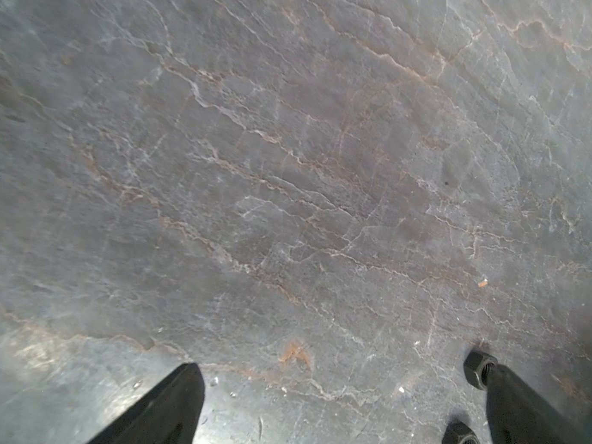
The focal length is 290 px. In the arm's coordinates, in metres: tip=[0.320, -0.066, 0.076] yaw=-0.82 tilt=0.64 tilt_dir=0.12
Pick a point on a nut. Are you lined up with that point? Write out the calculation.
Nut: at (476, 368)
Going straight down, the gripper lands at: (290, 324)
Error right in the image ≈ 0.122 m
Error up in the image ≈ -0.040 m
Image right, in the arm's axes = (cos(yaw), sin(yaw)) = (cos(-0.82), sin(-0.82)) = (0.682, -0.731)
Image up, in the arm's axes = (-sin(yaw), cos(yaw)) = (0.731, 0.682)
Move = error right × image right + error up × image up = 0.122 × (0.682, -0.731) + (-0.040) × (0.731, 0.682) = (0.054, -0.116) m
Target = tip + move = (0.320, -0.066) + (0.054, -0.116) = (0.374, -0.182) m
Length of the move = √(0.054² + (-0.116)²) = 0.128 m
Lined up (within 0.02 m)? 0.128 ≥ 0.02, so no
